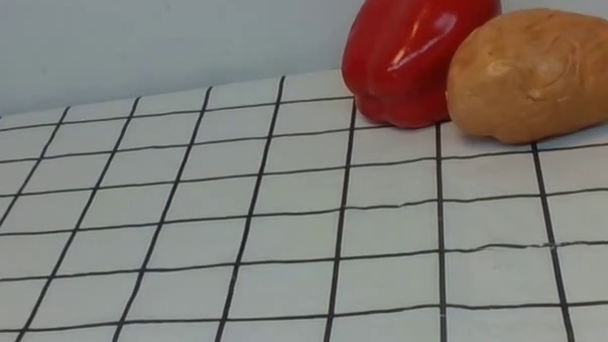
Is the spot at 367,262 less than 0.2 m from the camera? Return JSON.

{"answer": false}

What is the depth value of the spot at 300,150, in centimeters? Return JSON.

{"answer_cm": 50.8}

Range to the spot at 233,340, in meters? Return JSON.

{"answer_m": 0.381}

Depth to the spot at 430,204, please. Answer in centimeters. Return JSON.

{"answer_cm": 44.2}

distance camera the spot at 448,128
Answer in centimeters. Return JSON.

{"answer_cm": 49.8}

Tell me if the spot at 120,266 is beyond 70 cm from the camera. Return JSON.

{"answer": false}

